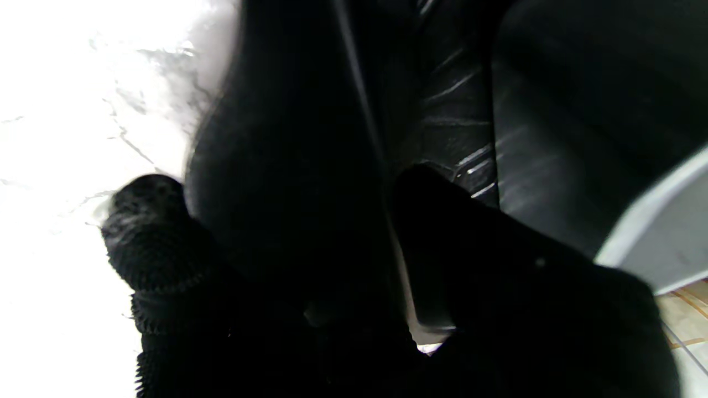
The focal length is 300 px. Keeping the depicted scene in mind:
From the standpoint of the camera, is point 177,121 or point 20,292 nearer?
point 177,121

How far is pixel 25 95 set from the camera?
0.269ft

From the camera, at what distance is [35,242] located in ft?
0.40

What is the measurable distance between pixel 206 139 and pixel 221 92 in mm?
16

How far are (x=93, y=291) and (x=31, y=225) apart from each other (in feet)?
0.18

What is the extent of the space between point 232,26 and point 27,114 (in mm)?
65

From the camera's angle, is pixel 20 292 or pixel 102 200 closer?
pixel 102 200

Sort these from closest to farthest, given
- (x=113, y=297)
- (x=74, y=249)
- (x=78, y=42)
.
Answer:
(x=78, y=42) → (x=74, y=249) → (x=113, y=297)

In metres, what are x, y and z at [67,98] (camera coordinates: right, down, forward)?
(-0.080, -0.030, 0.085)

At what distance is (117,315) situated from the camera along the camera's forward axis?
0.586ft

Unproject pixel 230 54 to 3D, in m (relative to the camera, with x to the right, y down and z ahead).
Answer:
(-0.032, -0.041, 0.083)

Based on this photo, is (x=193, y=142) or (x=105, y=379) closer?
(x=193, y=142)

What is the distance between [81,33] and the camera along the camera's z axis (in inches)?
2.95

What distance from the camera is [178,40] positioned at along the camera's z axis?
3.21 inches

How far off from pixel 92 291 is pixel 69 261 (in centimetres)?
2.8

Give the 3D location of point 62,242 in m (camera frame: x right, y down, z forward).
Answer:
(-0.120, 0.017, 0.126)

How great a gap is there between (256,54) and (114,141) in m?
0.06

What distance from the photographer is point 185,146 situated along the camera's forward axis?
0.10 meters

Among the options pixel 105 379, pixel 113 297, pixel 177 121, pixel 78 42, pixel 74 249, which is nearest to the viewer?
pixel 78 42

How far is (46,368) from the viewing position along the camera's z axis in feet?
0.68

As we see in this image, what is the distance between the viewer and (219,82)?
8.7cm

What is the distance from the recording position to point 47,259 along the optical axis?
0.13 metres

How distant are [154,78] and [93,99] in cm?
1.9
